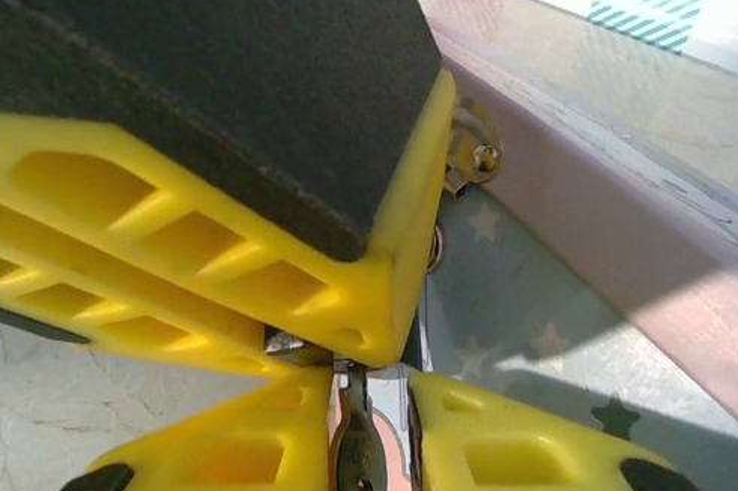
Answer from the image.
pre-approach fingertip alignment for the key seen at (x=376, y=478) (cm; count right and down as positive) ... [0.0, 0.3]
